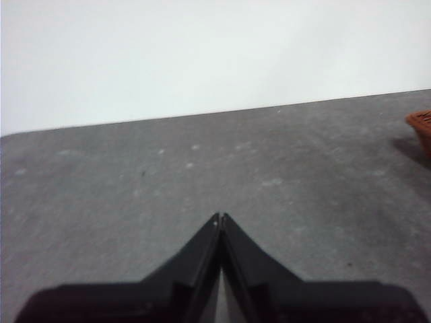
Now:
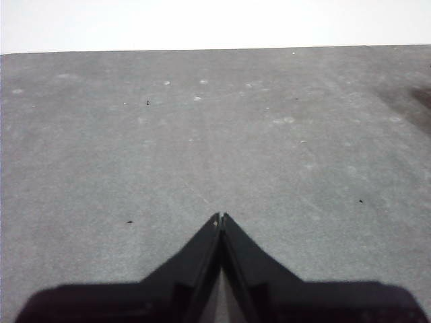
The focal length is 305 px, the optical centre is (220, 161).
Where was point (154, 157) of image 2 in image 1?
[148, 232]
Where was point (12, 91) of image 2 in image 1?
[15, 173]
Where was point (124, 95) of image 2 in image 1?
[120, 167]
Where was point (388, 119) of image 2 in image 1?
[372, 173]
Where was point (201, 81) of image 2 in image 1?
[193, 147]
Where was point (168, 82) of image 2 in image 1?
[162, 151]
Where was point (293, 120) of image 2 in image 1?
[281, 181]
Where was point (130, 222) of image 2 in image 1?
hidden
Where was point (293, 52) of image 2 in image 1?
[279, 110]
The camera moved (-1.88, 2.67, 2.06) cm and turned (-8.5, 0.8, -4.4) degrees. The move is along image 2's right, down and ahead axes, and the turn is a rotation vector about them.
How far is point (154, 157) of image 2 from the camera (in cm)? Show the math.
Match in image 1: (148, 232)
Lens distortion: small
Without the rotation = (148, 232) rotated by (8.5, -0.8, 4.4) degrees = (142, 180)
Disparity in y = 180 - 157 = 23 px
Pixels from centre = 180 - 161 = 19 px
Depth = (focal length · move down - pixels from centre · move ahead) / disparity = (305 · 2.67 - 19 · 2.06) / 23 = (814.35 - 39.14) / 23 = 775.21 / 23 = 33.7 cm
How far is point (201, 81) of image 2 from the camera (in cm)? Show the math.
Match in image 1: (193, 147)
Lens distortion: small
Without the rotation = (193, 147) rotated by (8.5, -0.8, 4.4) degrees = (191, 99)
Disparity in y = 99 - 81 = 18 px
Pixels from centre = 99 - 161 = -62 px
Depth = (focal length · move down - pixels from centre · move ahead) / disparity = (305 · 2.67 - (-62) · 2.06) / 18 = (814.35 - (-127.72)) / 18 = 942.07 / 18 = 52.3 cm
